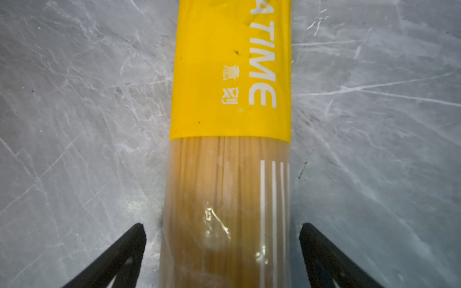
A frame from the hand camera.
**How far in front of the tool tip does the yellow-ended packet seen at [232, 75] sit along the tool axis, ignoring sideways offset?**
3.1 centimeters forward.

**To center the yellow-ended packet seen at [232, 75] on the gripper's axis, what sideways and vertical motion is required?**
0.6 centimeters right, 7.7 centimeters up.

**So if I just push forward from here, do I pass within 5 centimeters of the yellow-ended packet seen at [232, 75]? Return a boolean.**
False

